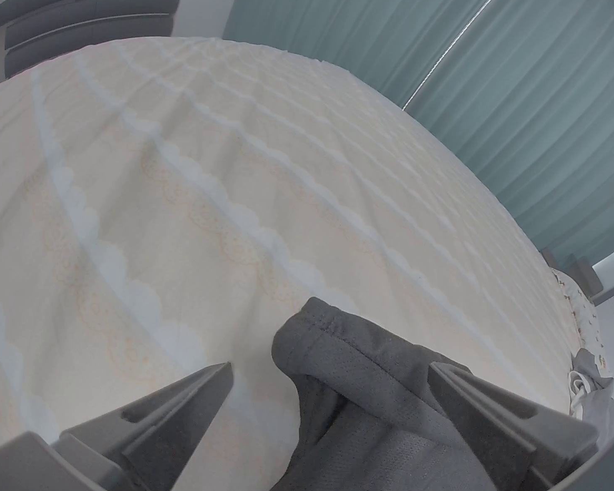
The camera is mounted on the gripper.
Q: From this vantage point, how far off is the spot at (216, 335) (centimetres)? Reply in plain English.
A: About 9.5 cm.
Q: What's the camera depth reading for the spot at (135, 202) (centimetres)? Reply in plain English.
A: Its depth is about 11.4 cm.
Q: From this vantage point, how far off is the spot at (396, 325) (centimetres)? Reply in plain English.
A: I'd say 14.0 cm.
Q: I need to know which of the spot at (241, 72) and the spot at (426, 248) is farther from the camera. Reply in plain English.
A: The spot at (241, 72), I'd say.
